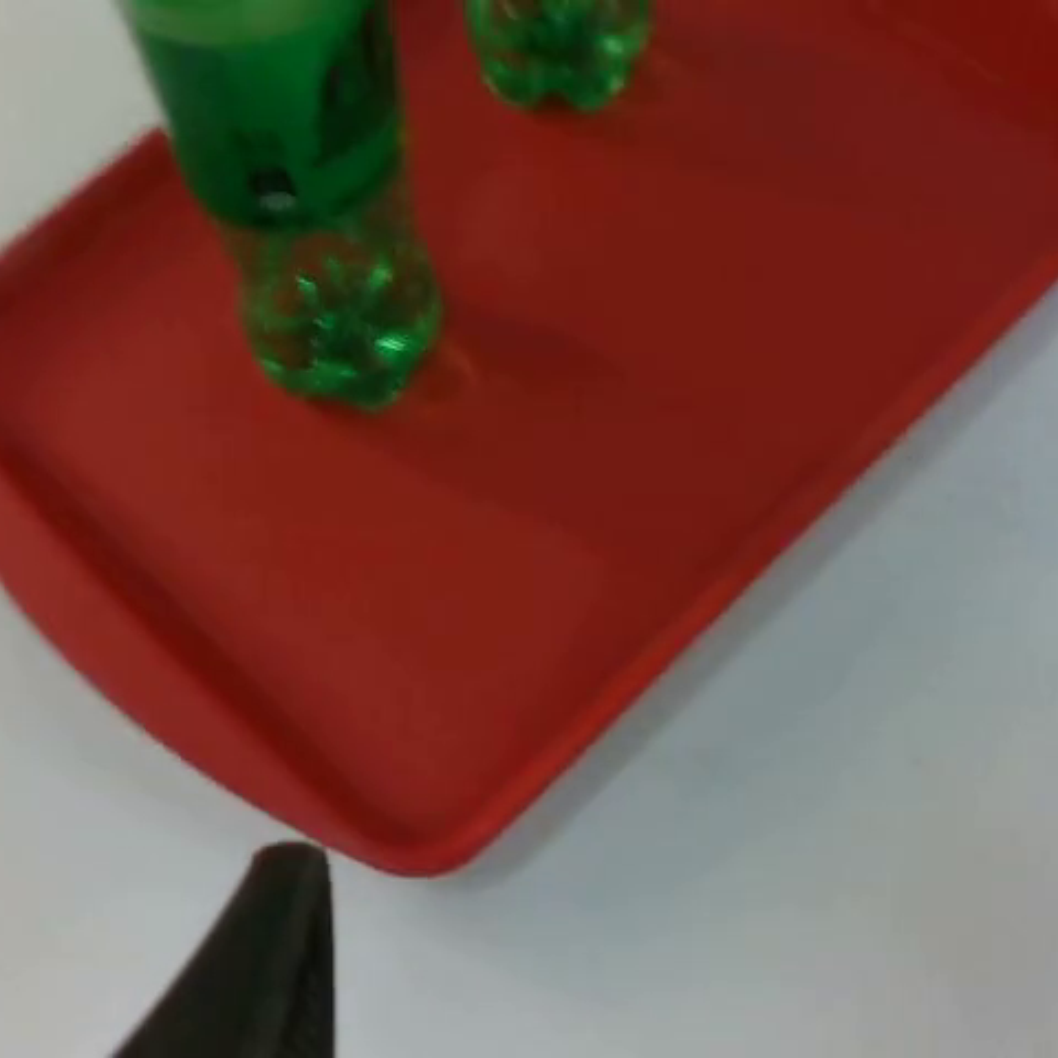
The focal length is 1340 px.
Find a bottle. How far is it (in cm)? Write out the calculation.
Location: (571, 54)
Edges: (479, 55), (638, 55)
Size in the image = 638 - 479 = 159 px
Actual size ≈ 5.3 cm
Depth = focal length * actual size / size in the image = 1340 * 5.3 / 159 = 44.7 cm
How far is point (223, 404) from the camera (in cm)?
43.7
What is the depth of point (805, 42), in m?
0.47
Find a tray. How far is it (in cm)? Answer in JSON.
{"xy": [717, 281], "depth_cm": 43.1}
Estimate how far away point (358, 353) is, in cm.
40.7
